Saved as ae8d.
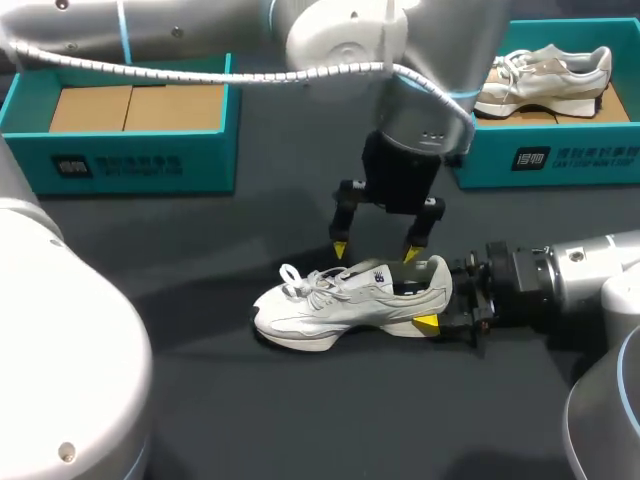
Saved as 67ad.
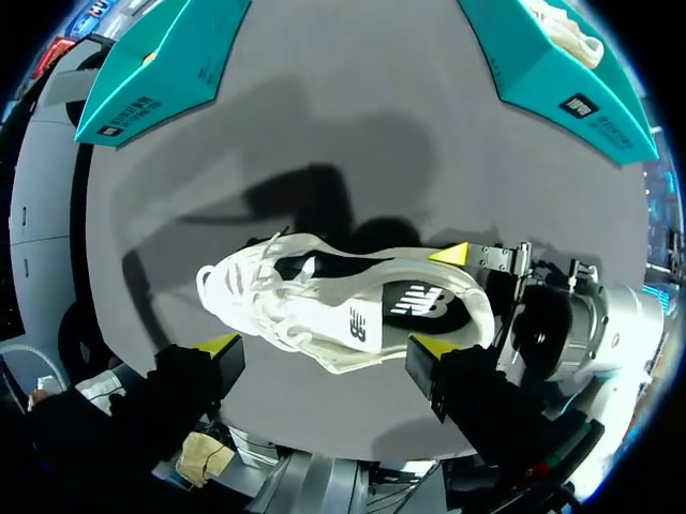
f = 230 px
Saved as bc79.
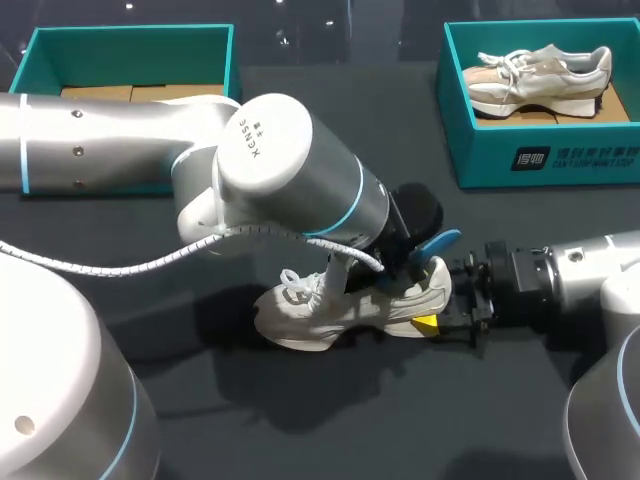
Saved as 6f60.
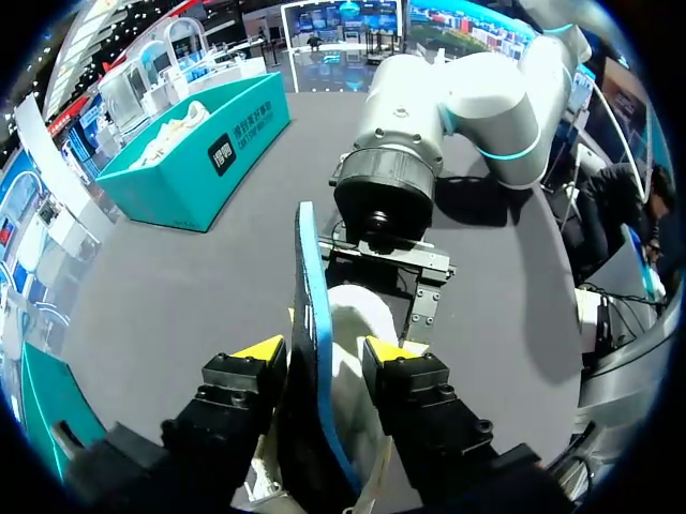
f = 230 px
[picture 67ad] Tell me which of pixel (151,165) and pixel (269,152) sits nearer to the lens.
pixel (269,152)

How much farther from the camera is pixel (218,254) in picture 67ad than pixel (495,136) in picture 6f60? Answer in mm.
115

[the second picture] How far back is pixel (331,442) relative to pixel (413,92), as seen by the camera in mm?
92

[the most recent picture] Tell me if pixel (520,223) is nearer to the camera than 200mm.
no

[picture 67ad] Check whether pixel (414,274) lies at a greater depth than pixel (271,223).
no

